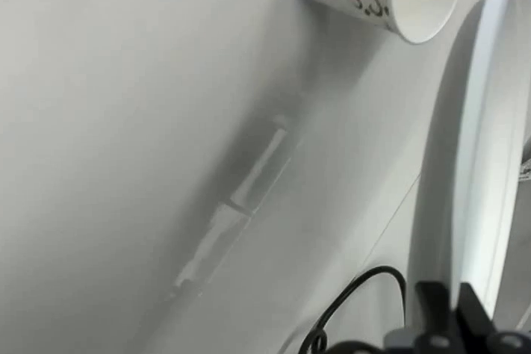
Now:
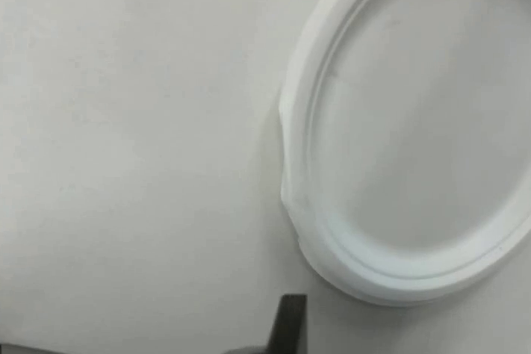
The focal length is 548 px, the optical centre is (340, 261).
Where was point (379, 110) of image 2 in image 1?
[78, 95]
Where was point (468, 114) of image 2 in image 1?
[167, 110]
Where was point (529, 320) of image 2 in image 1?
[233, 293]
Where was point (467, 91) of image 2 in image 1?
[166, 90]
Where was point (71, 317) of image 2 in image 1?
out of view
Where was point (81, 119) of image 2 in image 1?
out of view
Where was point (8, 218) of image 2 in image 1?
out of view
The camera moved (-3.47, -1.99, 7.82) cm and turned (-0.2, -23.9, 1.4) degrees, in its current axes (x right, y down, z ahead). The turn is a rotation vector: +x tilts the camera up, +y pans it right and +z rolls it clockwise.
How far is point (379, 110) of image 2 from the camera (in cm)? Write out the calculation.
Same point in image 1: (78, 95)
Lens distortion: small
With the camera's turn undone = (78, 95) rotated by (0.2, 23.9, -1.4) degrees = (321, 113)
Shift in x = 321 − 379 = -58 px
Pixels from centre = 321 − 340 = -19 px
Depth = (focal length × move right − pixels from centre × move ahead) ÷ shift = (548 × (-3.47) − (-19) × 7.82) ÷ (-58) = (-1901.56 − (-148.58)) ÷ (-58) = -1752.98 ÷ (-58) = 30.2 cm
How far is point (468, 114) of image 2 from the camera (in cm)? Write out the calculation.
Same point in image 1: (167, 110)
Lens distortion: small
With the camera's turn undone = (167, 110) rotated by (0.2, 23.9, -1.4) degrees = (398, 116)
Shift in x = 398 − 468 = -70 px
Pixels from centre = 398 − 340 = 58 px
Depth = (focal length × move right − pixels from centre × move ahead) ÷ shift = (548 × (-3.47) − 58 × 7.82) ÷ (-70) = (-1901.56 − 453.56) ÷ (-70) = -2355.12 ÷ (-70) = 33.6 cm
